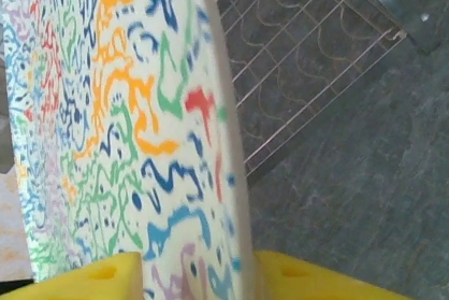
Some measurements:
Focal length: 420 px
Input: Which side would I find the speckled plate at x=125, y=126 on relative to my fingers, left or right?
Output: Relative to my fingers, the speckled plate at x=125, y=126 is on my left.
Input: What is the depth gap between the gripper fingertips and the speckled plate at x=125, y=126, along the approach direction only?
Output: Moving straight along its axis, the tool tip reaches the level of the speckled plate at x=125, y=126 after 1.4 inches.
